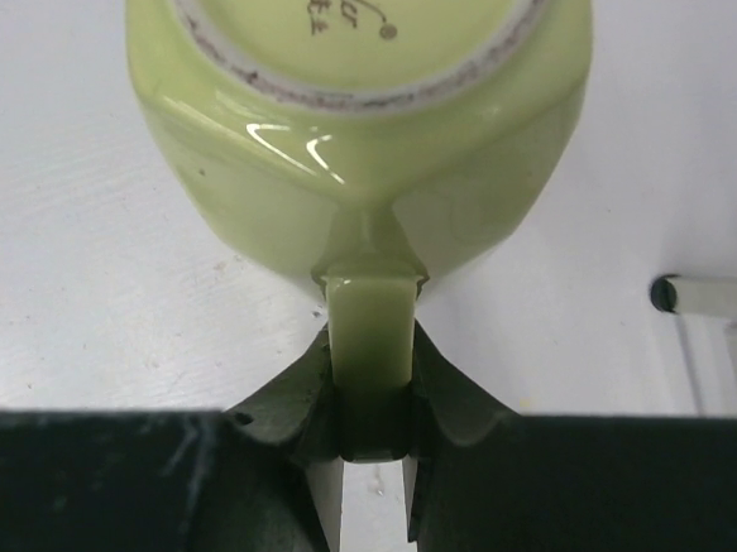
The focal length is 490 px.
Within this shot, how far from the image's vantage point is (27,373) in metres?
0.27

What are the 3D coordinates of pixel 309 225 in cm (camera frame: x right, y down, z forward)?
(-0.8, -0.6, 6.3)

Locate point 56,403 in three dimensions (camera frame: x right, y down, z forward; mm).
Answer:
(-172, 70, 274)

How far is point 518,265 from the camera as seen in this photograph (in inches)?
11.21

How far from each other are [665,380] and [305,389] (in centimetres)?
27.4

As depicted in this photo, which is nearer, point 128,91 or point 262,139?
point 262,139

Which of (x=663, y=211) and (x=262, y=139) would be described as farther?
(x=663, y=211)

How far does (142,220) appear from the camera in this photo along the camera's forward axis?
278mm

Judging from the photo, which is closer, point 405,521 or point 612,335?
point 405,521

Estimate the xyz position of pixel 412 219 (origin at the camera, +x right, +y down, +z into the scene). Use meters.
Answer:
(0.006, -0.007, 0.061)

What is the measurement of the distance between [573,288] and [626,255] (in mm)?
38

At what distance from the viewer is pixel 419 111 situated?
53 mm

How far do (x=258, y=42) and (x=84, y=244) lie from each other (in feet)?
0.88

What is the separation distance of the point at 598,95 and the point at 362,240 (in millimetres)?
285

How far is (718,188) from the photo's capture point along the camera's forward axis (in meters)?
0.29

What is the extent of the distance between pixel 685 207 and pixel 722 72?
0.09 m

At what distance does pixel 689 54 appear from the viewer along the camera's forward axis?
0.29 meters

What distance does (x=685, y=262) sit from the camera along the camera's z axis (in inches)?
11.34

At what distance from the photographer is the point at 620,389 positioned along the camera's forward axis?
28.5 cm

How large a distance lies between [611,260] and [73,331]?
0.31 m

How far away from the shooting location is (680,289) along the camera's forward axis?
27.1cm
